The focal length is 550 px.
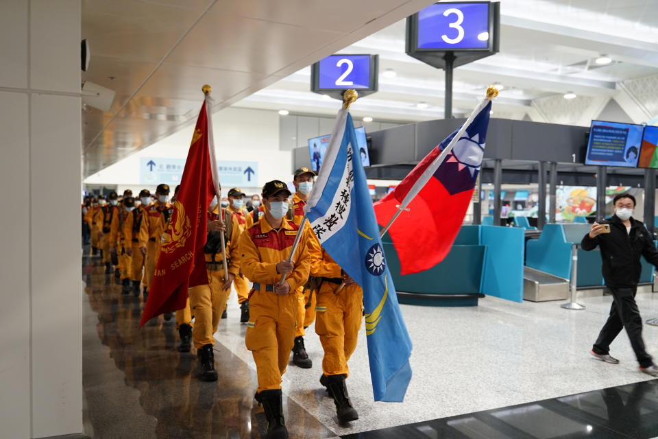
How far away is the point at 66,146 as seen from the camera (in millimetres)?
3059

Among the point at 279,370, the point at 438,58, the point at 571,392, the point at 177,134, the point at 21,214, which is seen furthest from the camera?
the point at 177,134

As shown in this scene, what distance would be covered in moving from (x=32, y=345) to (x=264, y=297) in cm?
134

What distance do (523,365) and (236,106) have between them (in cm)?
2029

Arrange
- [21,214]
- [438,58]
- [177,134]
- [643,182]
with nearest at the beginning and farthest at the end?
[21,214] < [438,58] < [643,182] < [177,134]

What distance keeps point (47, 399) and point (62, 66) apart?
185cm

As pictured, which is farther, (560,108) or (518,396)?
(560,108)

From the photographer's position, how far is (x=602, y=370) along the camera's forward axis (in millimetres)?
5012

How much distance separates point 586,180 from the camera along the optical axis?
15.8 metres

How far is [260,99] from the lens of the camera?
21.8 metres

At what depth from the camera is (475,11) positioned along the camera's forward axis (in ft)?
25.6

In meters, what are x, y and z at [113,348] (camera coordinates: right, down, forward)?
(-2.17, 1.30, 5.52)

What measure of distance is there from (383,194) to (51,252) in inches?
679

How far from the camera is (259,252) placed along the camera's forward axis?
369cm

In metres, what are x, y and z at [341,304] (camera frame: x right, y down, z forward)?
(0.09, 0.61, 3.92)

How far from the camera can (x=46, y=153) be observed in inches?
119

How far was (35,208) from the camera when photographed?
3.02m

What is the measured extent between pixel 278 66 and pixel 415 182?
1.83m

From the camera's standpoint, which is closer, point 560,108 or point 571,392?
point 571,392

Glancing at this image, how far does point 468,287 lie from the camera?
816 centimetres

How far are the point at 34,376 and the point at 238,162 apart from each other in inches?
791

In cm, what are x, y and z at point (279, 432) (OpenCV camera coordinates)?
(-30, 128, 330)

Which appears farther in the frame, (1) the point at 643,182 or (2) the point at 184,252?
(1) the point at 643,182
